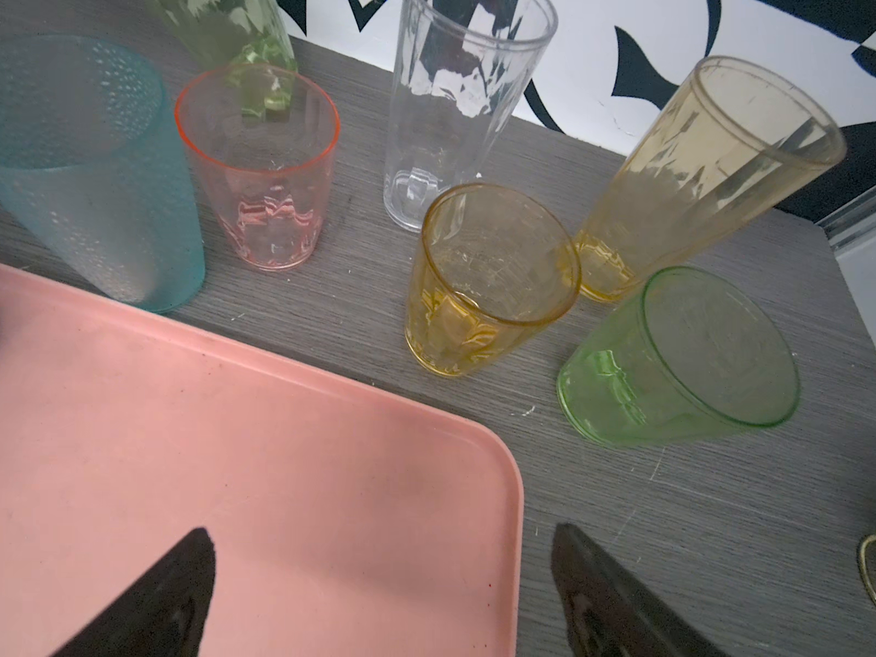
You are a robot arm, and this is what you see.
To stack the frosted teal tumbler located at (x=48, y=113) on top of the short green tumbler located at (x=654, y=359), which way across the picture must the frosted teal tumbler located at (x=48, y=113) be moved, right or left?

right

Which direction, left or right, would the short green tumbler located at (x=654, y=359) travel in this view if relocated to the gripper's other side?

left

Turning the photo 90 degrees so its left edge becomes the bottom, would the frosted teal tumbler located at (x=48, y=113) be above or below the gripper?

below

Would you be wrong to say the salmon-pink rectangular tray located at (x=128, y=430) is in neither the centre nor the right of the picture?

no

